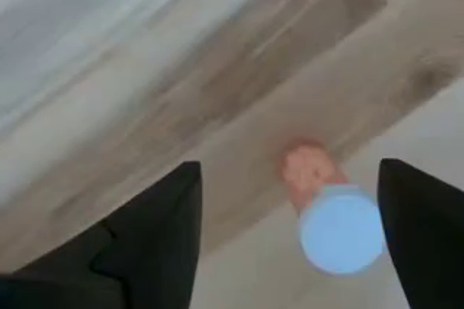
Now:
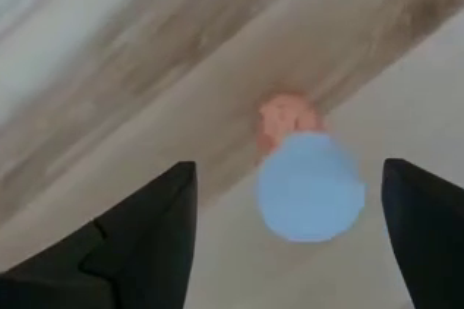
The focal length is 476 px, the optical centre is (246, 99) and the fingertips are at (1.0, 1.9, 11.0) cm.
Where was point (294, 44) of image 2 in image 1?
[318, 103]
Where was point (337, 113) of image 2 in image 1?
[352, 161]
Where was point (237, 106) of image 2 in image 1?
[267, 153]
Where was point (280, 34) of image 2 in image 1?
[306, 95]
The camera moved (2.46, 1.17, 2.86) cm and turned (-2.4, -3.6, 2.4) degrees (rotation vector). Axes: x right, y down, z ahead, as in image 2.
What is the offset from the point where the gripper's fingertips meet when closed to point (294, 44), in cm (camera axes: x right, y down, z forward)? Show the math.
Match in image 1: (318, 103)
Lens distortion: small
Corrected for the turn = (318, 103) rotated by (2.4, 3.6, -2.4) degrees = (349, 79)
Parallax in x = 349 - 294 = 55 px
Pixels from centre = 349 - 246 = 103 px
Depth = (focal length · move right - pixels from centre · move ahead) / parallax = (476 · 2.46 - 103 · 2.86) / 55 = (1170.96 - 294.58) / 55 = 876.38 / 55 = 15.9 cm
Right of the camera = (x - centre x) · depth / focal length = (294 - 246) · 15.9 / 476 = 1.6 cm
Down from the camera = (y - centre y) · depth / focal length = (44 - 99) · 15.9 / 476 = -1.8 cm
From the fingertips = (right, down, depth) - fingertips = (1.6, -1.8, 15.9) - (1.0, 1.9, 11.0) = (0.6, -3.7, 4.9) cm
Would the fingertips close on that exact spot? no
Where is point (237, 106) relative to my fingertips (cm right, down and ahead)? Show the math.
Match in image 1: (267, 153)
Lens distortion: small
Corrected for the turn = (267, 153) rotated by (2.4, 3.6, -2.4) degrees = (299, 132)
Parallax in x = 299 - 237 = 62 px
Pixels from centre = 299 - 246 = 53 px
Depth = (focal length · move right - pixels from centre · move ahead) / parallax = (476 · 2.46 - 53 · 2.86) / 62 = (1170.96 - 151.58) / 62 = 1019.38 / 62 = 16.4 cm
Right of the camera = (x - centre x) · depth / focal length = (237 - 246) · 16.4 / 476 = -0.3 cm
Down from the camera = (y - centre y) · depth / focal length = (106 - 99) · 16.4 / 476 = 0.2 cm
From the fingertips = (right, down, depth) - fingertips = (-0.3, 0.2, 16.4) - (1.0, 1.9, 11.0) = (-1.3, -1.7, 5.4) cm
Would the fingertips close on that exact spot? no
